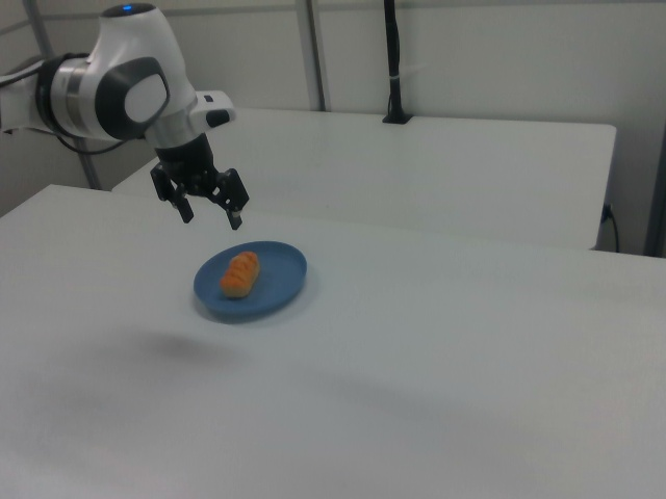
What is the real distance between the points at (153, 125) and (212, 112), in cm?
8.2
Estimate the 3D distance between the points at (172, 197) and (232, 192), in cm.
12.7
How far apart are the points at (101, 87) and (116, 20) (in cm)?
9.6
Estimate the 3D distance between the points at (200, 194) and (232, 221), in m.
0.064
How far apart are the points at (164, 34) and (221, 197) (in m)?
0.250
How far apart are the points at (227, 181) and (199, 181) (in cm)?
5.2
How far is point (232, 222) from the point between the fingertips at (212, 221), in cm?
5.2
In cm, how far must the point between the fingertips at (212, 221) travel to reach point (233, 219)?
5.3
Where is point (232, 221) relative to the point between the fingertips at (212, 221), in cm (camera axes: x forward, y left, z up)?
-3.7, -3.8, -0.2
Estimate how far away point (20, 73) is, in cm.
77.1
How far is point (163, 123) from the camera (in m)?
0.843
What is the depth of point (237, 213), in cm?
97.2
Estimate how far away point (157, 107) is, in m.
0.782
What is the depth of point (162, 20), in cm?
79.5
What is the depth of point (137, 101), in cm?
75.4
